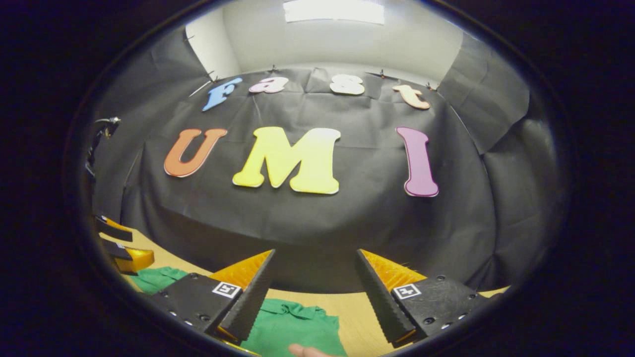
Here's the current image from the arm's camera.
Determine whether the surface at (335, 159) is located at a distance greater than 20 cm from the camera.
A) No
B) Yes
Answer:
B
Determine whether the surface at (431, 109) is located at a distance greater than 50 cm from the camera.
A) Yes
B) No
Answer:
A
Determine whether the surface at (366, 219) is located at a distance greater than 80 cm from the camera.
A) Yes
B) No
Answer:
B
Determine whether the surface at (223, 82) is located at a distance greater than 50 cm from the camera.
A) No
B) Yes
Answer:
B
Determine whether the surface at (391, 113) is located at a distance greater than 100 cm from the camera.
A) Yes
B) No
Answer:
B
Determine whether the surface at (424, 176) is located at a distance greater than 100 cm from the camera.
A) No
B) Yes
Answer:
A
